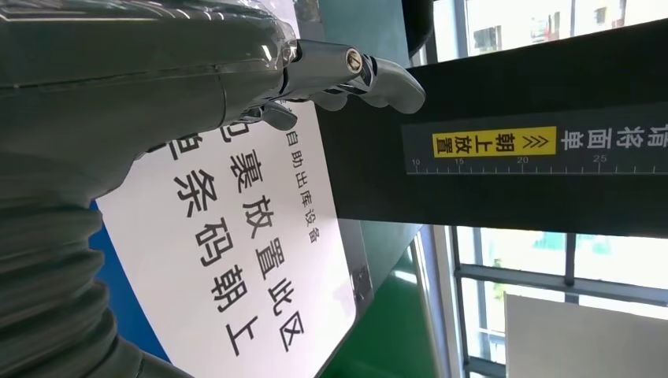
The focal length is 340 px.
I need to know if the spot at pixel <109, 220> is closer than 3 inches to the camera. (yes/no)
no
